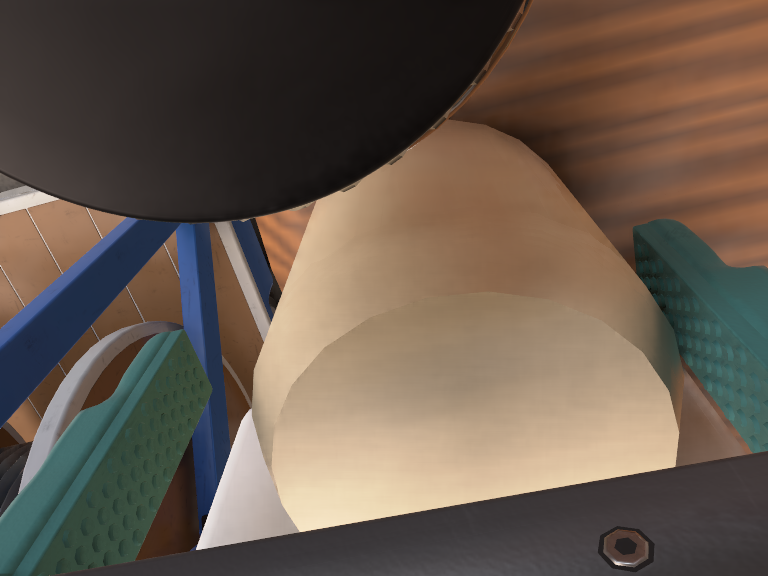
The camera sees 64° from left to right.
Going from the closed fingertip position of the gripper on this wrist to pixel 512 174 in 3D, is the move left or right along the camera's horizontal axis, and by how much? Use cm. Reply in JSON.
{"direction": "right", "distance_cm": 2.3}

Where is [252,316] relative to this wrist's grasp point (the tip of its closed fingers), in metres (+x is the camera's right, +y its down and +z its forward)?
(-0.213, 0.039, 0.814)

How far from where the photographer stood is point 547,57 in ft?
0.578

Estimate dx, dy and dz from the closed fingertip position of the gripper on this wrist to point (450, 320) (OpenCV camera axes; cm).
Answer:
(0.5, -0.1, -5.1)

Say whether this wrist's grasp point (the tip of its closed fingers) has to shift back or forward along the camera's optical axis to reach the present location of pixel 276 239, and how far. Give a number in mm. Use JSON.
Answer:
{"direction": "forward", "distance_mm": 62}

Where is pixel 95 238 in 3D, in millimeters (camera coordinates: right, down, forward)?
(-429, -74, 911)

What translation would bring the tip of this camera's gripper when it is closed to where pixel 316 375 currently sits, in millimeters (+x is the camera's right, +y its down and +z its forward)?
(-17, 9, -46)

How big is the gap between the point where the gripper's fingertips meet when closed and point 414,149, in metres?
0.042

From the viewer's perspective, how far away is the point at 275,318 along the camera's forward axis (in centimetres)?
12.0

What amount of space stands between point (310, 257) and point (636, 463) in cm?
7.5

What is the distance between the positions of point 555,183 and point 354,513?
92 mm

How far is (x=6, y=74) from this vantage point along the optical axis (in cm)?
6.1

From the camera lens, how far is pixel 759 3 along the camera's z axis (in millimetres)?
169

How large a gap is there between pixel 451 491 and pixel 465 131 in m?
0.100

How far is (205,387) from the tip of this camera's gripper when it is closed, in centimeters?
5.6

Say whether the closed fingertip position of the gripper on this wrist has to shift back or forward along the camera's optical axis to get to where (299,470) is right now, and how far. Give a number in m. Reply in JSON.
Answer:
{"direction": "back", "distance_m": 0.036}

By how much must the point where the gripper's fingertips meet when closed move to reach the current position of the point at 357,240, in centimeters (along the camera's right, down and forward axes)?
(-1.1, -1.5, -3.8)

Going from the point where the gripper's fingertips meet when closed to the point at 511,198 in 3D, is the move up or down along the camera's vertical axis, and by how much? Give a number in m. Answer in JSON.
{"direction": "up", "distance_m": 0.024}

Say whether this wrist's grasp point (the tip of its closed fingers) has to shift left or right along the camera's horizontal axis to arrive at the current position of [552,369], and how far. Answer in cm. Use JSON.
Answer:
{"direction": "right", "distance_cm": 2.3}

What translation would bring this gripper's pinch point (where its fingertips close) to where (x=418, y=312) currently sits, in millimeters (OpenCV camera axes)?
(0, -2, -52)
